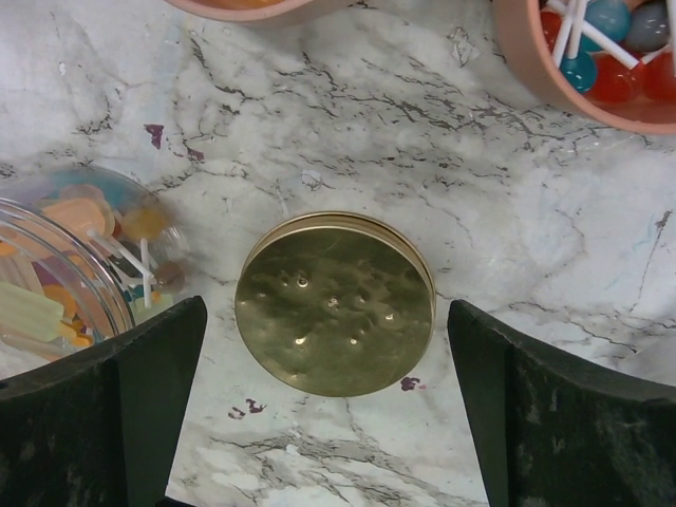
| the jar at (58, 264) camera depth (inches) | 6 |
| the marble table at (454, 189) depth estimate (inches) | 6 |
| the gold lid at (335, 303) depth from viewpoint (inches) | 7 |
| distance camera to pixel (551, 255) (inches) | 6 |
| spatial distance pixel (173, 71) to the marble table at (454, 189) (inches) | 4 |
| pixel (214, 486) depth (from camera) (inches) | 9 |
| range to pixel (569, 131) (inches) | 6 |
